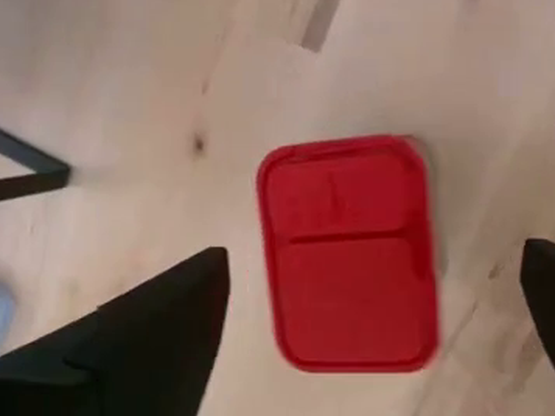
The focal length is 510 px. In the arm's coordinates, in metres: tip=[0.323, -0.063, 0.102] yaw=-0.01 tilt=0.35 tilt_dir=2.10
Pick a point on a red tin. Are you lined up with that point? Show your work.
Red tin: at (347, 253)
Going straight down, the gripper lands at: (383, 248)
Gap right in the image ≈ -0.010 m
Gap up in the image ≈ -0.002 m
Image right, in the arm's axes = (cos(yaw), sin(yaw)) = (cos(-0.01), sin(-0.01)) = (1.000, -0.010)
Image up, in the arm's axes = (-sin(yaw), cos(yaw)) = (0.010, 1.000)
Move = gap right × image right + gap up × image up = -0.010 × (1.000, -0.010) + (-0.002) × (0.010, 1.000) = (-0.010, -0.002) m
Goal = tip + move = (0.323, -0.063) + (-0.010, -0.002) = (0.313, -0.065) m
Distance to move = √((-0.010)² + (-0.002)²) = 0.010 m
Lined up (within 0.02 m)? 0.010 < 0.02, so yes
